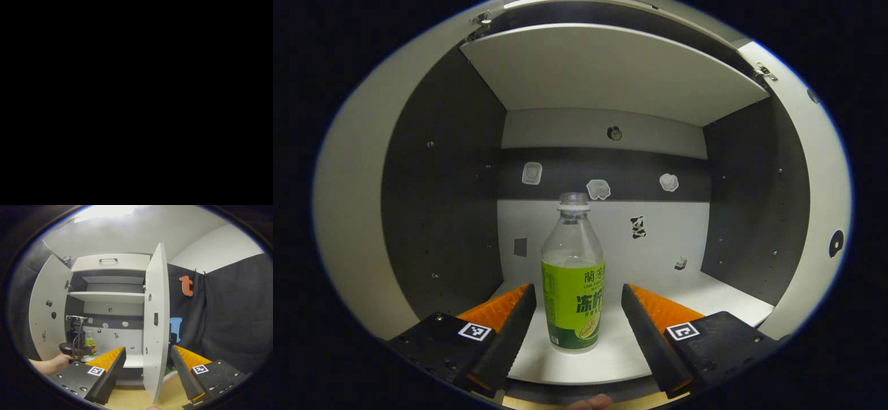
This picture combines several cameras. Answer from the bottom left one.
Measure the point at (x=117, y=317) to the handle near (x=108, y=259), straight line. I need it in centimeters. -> 48 centimeters
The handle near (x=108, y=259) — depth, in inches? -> 19 inches
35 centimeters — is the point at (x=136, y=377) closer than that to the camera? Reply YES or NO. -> NO
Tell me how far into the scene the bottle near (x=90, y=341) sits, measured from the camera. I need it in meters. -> 0.47 meters
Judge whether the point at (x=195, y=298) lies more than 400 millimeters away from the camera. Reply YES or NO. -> YES
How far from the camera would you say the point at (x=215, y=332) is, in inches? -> 29 inches
